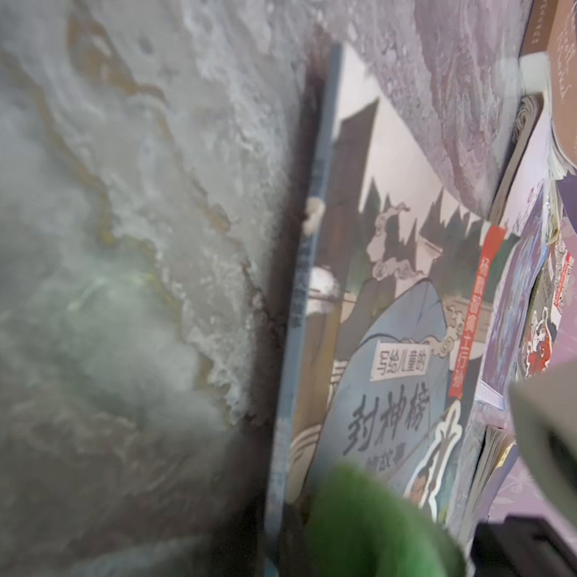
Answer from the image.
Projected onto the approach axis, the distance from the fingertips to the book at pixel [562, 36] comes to 21.1 cm.
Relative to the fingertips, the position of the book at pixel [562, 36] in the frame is higher.
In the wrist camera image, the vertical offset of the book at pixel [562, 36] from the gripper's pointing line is 13.3 cm up.
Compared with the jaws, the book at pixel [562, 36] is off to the right.
